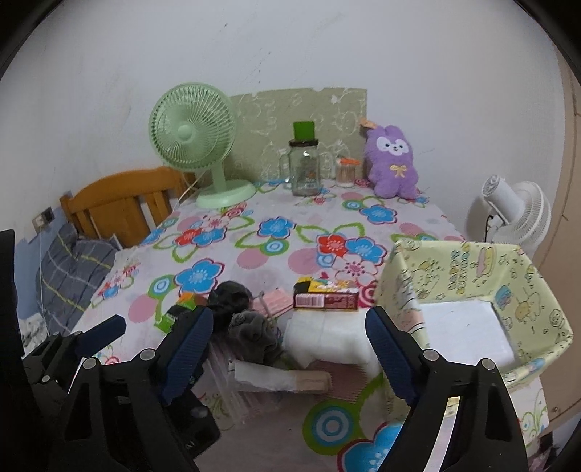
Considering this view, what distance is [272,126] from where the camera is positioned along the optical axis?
580 mm

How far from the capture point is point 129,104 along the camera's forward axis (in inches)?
20.48

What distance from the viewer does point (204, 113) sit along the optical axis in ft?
1.212

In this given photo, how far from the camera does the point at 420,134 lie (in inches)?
20.71

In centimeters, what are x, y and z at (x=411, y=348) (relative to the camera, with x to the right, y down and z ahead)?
(5.0, 4.1, 7.5)

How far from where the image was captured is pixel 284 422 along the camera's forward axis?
0.157 m

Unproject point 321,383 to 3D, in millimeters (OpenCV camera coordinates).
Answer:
(29, 118, 169)

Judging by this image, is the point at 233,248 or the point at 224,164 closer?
the point at 233,248

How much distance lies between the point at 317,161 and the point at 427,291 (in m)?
0.397

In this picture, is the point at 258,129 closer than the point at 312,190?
No

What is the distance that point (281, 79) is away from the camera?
1.618ft

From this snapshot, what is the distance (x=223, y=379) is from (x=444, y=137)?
805mm

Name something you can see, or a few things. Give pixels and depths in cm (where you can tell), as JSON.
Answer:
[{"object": "yellow patterned box", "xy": [472, 286], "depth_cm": 20.2}, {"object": "white cloth", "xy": [326, 337], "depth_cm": 20.2}, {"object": "red snack box", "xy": [326, 300], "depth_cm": 23.2}, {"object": "white fan", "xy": [515, 214]}, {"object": "purple plush", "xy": [392, 163], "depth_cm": 48.2}, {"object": "wrapped block", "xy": [279, 378], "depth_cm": 16.8}]

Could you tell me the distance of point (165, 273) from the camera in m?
0.345

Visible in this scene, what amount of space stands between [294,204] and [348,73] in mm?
413

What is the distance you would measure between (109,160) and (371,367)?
3.461 feet

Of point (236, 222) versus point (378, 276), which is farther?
point (236, 222)

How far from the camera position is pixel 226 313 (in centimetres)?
22.0
